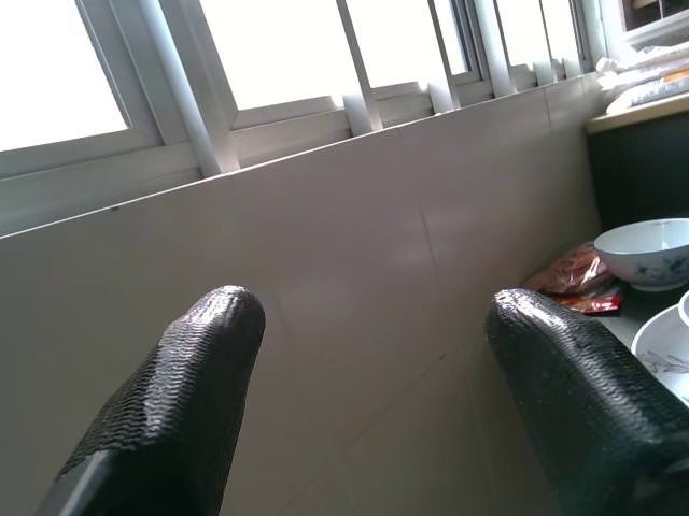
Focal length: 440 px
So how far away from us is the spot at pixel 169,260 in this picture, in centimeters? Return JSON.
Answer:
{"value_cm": 26.5}
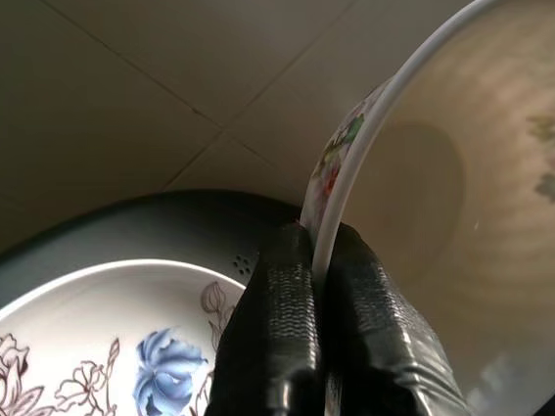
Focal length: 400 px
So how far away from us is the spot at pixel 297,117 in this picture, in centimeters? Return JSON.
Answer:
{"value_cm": 36.0}
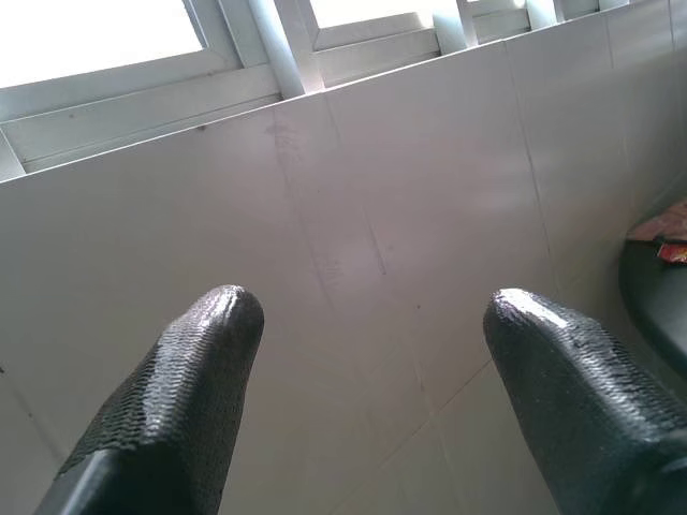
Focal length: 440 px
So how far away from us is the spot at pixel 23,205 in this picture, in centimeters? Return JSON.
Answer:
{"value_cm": 17.6}
